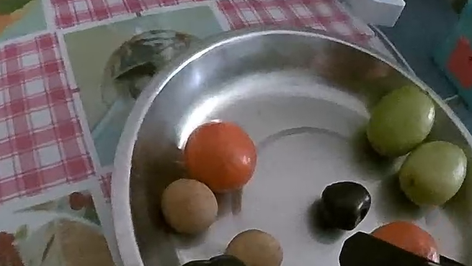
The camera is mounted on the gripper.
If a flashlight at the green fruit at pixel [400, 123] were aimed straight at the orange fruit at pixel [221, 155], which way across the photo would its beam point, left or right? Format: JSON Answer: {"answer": "left"}
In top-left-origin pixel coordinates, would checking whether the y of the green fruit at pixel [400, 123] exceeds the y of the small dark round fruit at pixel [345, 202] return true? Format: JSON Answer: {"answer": "no"}
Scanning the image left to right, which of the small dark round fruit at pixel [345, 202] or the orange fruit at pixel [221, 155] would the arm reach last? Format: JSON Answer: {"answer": "the small dark round fruit"}
